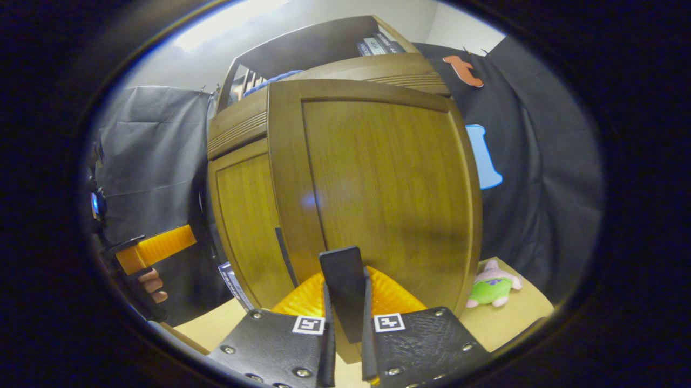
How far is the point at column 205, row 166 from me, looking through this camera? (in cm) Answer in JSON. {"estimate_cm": 62.1}
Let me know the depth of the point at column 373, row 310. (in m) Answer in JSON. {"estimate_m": 0.078}
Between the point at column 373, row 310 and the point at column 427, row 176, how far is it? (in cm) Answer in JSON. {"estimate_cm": 16.6}
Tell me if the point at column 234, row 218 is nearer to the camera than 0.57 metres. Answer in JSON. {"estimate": true}
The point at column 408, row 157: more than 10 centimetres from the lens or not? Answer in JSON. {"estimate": true}
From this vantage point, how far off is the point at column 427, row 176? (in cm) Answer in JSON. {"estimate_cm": 18.4}
